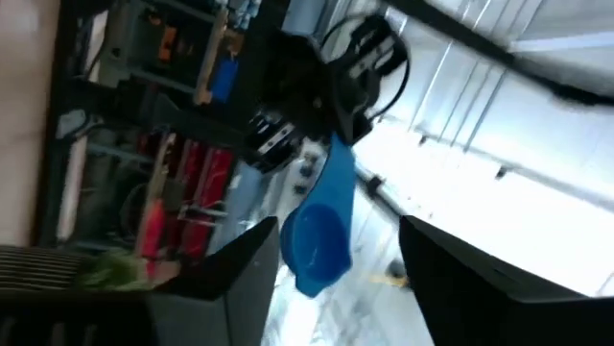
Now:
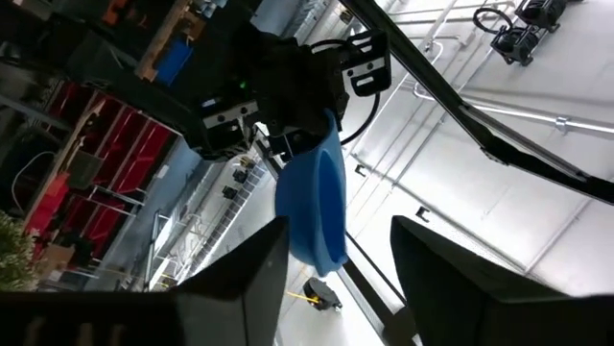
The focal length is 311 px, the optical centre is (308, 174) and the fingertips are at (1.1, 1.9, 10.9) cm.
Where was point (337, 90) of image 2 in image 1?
[350, 91]
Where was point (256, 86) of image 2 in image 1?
[285, 112]
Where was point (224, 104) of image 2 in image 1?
[270, 131]
